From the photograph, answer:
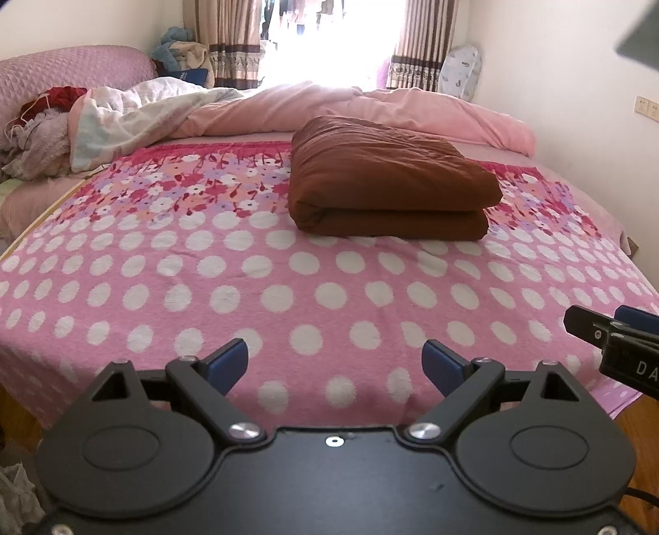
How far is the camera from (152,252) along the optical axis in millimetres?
322

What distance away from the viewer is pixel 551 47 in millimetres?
1157

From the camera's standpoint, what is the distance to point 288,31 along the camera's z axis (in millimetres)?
2505

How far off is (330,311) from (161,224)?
0.270 m

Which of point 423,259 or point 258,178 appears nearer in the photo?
point 423,259

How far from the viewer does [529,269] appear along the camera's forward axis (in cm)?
37.9

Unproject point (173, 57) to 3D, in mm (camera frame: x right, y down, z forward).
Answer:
(-1335, -1714, 1811)

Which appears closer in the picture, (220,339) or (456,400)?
(456,400)

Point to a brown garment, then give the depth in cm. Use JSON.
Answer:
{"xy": [391, 181], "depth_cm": 35.3}

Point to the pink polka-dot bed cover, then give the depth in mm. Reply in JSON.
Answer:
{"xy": [248, 296], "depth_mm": 287}

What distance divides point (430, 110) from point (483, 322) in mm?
966

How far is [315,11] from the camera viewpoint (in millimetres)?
2341

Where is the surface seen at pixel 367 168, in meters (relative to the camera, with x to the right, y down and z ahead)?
(0.037, -0.116, 0.352)

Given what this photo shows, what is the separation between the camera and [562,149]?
4.304 ft

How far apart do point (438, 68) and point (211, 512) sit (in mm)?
2950

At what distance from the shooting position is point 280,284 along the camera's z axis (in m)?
0.306

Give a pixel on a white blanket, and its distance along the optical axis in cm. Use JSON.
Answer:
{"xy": [136, 118], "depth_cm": 76.0}

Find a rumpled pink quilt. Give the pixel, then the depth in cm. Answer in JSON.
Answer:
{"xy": [370, 110], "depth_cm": 96.4}

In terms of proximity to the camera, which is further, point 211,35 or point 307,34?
point 307,34

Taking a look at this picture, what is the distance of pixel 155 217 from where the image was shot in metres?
0.386

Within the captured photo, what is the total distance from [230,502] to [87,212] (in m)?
0.536

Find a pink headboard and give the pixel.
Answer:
[69, 70]
